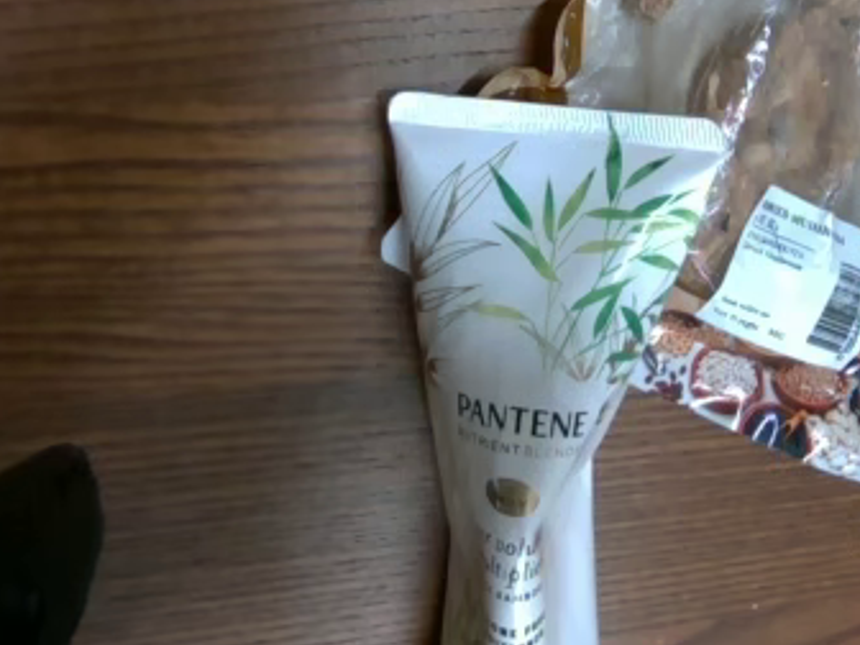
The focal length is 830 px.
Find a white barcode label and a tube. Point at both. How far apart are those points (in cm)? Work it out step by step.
White barcode label: at (789, 303), depth ≈ 21.8 cm
Tube: at (551, 190), depth ≈ 19.9 cm
Difference in the image plane ≈ 7.0 cm
Depth difference = 21.8 - 19.9 = 1.9 cm
Straight-line distance = √(difference in the image plane² + depth difference²) = √(7.0² + 1.9²) = 7.3 cm
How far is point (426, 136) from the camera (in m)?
0.201
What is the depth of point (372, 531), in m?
0.234
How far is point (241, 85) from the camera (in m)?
0.206
